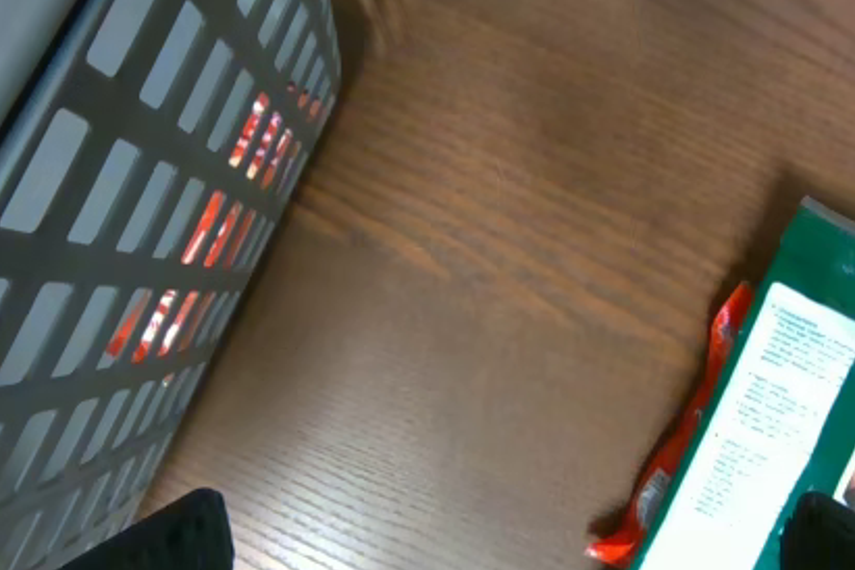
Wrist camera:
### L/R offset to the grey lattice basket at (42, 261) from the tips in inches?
left: 3.9 inches

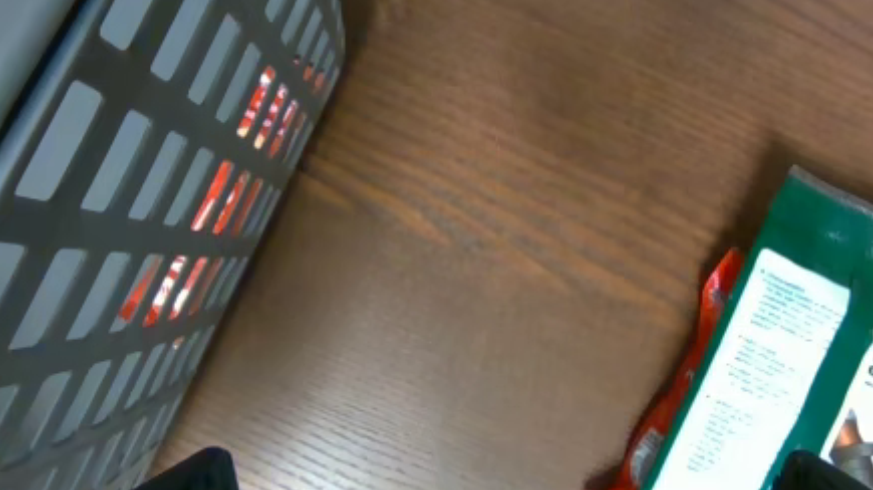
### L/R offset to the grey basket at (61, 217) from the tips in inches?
left: 3.8 inches

